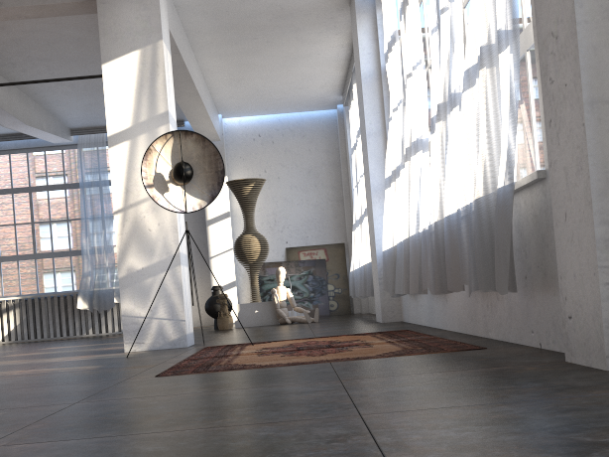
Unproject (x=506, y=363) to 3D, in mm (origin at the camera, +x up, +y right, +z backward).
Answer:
(-583, 876, -3782)

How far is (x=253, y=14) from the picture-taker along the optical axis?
1123 centimetres

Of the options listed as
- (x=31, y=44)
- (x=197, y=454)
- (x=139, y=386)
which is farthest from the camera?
(x=31, y=44)

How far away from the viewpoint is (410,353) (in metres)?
4.81

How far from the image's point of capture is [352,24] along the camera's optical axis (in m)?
11.1

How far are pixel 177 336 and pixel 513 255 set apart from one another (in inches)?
172

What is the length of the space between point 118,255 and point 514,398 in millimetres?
6060

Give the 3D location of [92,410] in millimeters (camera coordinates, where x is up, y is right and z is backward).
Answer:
(-681, -792, -3250)

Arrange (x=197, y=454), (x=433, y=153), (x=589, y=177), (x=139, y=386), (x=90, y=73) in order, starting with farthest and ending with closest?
(x=90, y=73)
(x=433, y=153)
(x=139, y=386)
(x=589, y=177)
(x=197, y=454)

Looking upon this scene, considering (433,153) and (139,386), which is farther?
(433,153)

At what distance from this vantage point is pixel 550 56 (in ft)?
11.7

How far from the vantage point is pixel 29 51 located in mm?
11925

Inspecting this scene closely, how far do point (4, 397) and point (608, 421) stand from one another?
304 centimetres

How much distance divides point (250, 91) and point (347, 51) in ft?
8.34

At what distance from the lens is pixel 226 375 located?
14.5 feet

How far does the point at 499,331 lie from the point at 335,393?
2450mm

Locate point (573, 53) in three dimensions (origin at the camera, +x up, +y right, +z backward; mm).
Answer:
(644, 994, -3295)

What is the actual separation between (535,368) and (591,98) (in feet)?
3.46

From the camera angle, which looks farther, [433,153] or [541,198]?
[433,153]

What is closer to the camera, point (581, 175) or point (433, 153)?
point (581, 175)

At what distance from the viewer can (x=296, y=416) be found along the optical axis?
8.54 ft

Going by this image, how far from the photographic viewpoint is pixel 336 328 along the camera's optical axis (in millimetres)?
9727

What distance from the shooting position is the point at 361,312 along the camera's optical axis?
16297 mm
